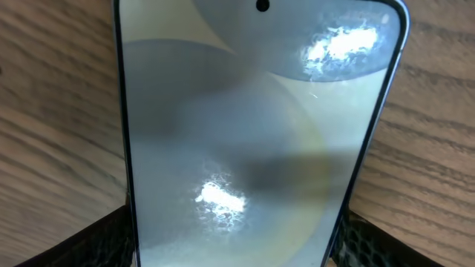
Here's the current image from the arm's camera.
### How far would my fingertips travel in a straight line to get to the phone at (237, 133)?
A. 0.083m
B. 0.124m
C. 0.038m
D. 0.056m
C

